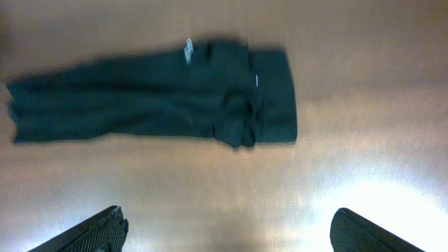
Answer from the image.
> What's the distance between the gripper's fingertips and the black garment at pixel <150, 95>? [cm] Round it. Format: JSON
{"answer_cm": 40}
> how much to nudge the hand left or right for the white tag at pixel <189, 48>
[cm] Round it. Format: JSON Use signs: + is left.
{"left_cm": 8}
> how far ahead along the gripper direction is the white tag at pixel <189, 48>
[cm] Round it. Format: JSON
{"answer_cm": 41}
> Identify whether the end effector should move up or down in the wrist image to point at the white tag at pixel <189, 48>. Format: JSON
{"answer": "up"}
